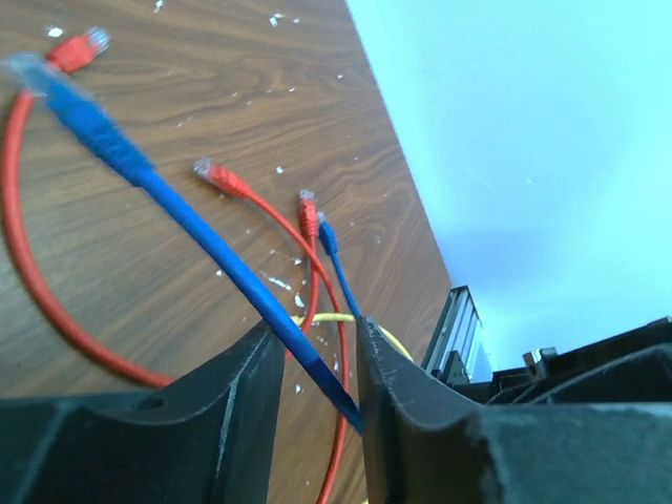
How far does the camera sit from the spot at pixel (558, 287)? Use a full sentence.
In this image, the depth of the spot at pixel (558, 287) is roughly 72.3 centimeters.
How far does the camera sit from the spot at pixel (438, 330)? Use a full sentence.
In this image, the depth of the spot at pixel (438, 330) is roughly 61.4 centimeters.
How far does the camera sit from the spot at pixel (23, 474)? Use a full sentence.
In this image, the depth of the spot at pixel (23, 474) is roughly 3.0 centimeters.
